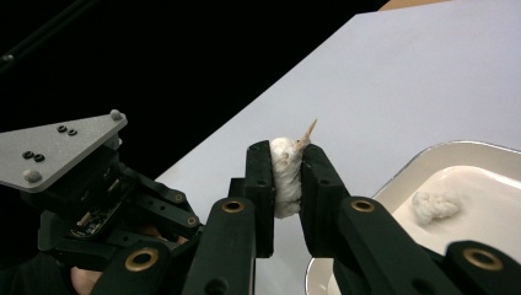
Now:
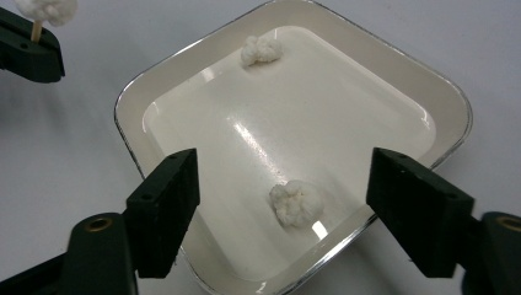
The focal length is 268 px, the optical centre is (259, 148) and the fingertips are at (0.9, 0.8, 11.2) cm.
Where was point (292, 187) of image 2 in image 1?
out of view
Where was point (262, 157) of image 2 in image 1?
out of view
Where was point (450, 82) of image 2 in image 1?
out of view
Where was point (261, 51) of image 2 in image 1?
[439, 208]
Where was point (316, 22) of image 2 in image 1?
[491, 161]
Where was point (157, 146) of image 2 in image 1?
out of view
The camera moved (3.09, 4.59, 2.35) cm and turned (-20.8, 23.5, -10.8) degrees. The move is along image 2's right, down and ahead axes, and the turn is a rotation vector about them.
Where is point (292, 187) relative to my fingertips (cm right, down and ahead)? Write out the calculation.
Same point in image 1: out of view, so can't triangulate
Depth by eye ≈ 12.0 cm
Right of the camera = (x − centre x) × depth / focal length = (292 − 259) × 12.0 / 268 = 1.5 cm
Down from the camera = (y − centre y) × depth / focal length = (187 − 148) × 12.0 / 268 = 1.7 cm
From the fingertips = (right, down, depth) − fingertips = (1.5, 1.7, 12.0) − (0.9, 0.8, 11.2) = (0.6, 0.9, 0.8) cm
Between the fingers? maybe
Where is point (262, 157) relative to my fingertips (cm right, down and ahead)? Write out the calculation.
Same point in image 1: out of view, so can't triangulate
Depth by eye ≈ 14.2 cm
Right of the camera = (x − centre x) × depth / focal length = (262 − 259) × 14.2 / 268 = 0.2 cm
Down from the camera = (y − centre y) × depth / focal length = (157 − 148) × 14.2 / 268 = 0.5 cm
From the fingertips = (right, down, depth) − fingertips = (0.2, 0.5, 14.2) − (0.9, 0.8, 11.2) = (-0.7, -0.3, 3.0) cm
Between the fingers? no
